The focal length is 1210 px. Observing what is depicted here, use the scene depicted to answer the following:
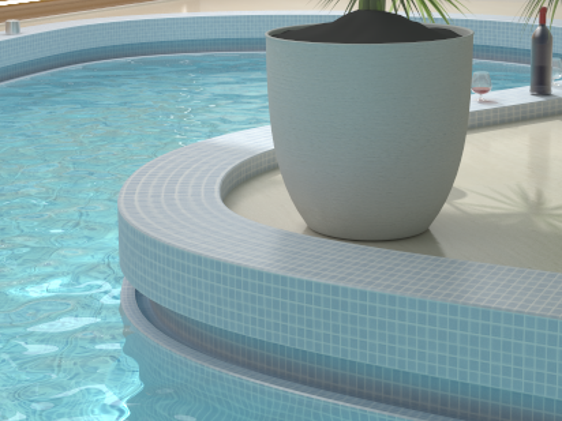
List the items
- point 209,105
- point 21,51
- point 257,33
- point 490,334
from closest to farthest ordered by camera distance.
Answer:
point 490,334, point 209,105, point 21,51, point 257,33

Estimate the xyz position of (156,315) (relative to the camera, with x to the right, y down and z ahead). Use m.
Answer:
(-0.41, 0.34, 3.98)

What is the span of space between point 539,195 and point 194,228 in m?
1.40

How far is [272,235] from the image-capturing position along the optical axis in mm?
3669

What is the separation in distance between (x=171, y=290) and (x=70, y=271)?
931 millimetres

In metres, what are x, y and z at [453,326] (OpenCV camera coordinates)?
(0.42, 0.28, 3.10)

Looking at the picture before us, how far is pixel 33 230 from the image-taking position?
496 cm

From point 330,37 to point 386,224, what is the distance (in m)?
0.61

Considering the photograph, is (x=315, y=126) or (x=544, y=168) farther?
(x=544, y=168)

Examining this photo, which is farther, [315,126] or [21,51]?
[21,51]

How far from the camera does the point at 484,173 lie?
4.81 meters

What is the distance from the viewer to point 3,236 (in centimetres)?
488

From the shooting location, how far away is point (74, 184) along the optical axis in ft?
18.9

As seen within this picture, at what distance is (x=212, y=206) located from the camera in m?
4.00

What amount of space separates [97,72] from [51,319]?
5768 mm

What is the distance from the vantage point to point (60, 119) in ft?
24.5

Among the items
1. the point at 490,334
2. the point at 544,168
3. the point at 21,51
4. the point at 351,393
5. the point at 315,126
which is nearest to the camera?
the point at 490,334

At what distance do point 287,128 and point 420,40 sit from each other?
19.4 inches

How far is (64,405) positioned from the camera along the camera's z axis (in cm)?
328

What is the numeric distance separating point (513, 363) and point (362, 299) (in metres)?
0.41

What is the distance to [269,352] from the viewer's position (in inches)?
139

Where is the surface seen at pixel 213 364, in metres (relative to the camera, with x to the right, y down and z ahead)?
(-0.20, 0.44, 3.55)

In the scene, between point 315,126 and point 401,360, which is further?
point 315,126
